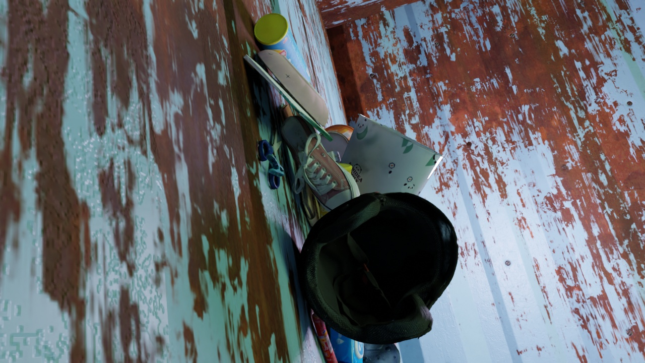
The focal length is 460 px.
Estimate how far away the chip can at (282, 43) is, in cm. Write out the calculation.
Edges: (279, 13), (308, 82)
Real size across the line of sight: about 16.3 cm
Size in the image = sqrt((308 - 279)^2 + (82 - 13)^2) = 75 px
Depth = focal length * real size / size in the image = 460 * 16.3 / 75 = 100.0 cm
